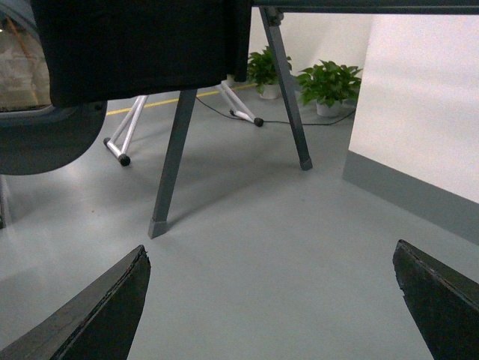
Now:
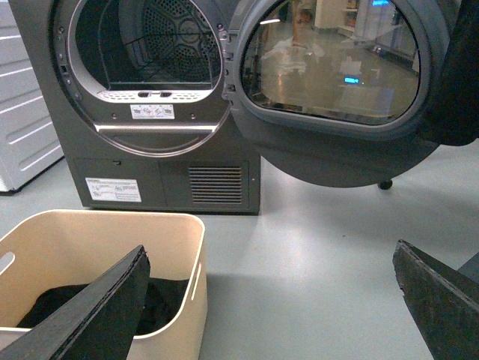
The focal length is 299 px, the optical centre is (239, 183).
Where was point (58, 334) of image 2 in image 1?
on the gripper
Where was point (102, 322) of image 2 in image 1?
on the gripper
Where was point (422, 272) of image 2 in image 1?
on the gripper
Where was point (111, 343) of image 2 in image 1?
on the gripper
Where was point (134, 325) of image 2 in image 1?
on the gripper
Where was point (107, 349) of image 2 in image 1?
on the gripper
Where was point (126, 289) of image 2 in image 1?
on the gripper
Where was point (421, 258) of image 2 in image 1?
on the gripper
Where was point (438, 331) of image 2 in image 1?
on the gripper
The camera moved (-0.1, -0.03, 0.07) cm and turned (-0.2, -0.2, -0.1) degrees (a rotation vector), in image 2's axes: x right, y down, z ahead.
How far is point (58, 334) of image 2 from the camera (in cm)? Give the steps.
Match in image 1: it moves with the camera, so can't triangulate
Depth by eye ≈ 6.3 cm
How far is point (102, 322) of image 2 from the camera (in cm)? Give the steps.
Match in image 1: it moves with the camera, so can't triangulate
Depth by eye ≈ 7.3 cm
